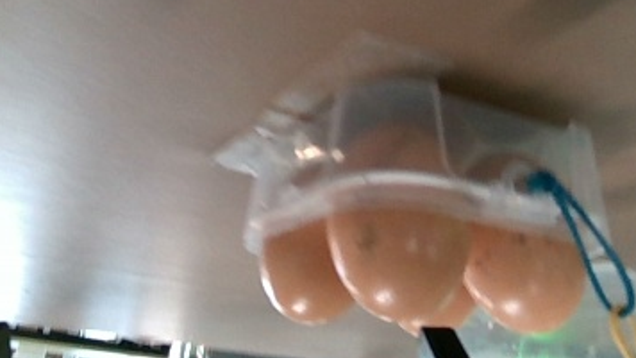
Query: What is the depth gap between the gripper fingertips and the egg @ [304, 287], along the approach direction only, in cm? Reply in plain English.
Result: About 5.8 centimeters.
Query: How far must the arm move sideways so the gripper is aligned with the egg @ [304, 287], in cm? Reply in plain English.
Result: I'd say 2.3 centimeters right.
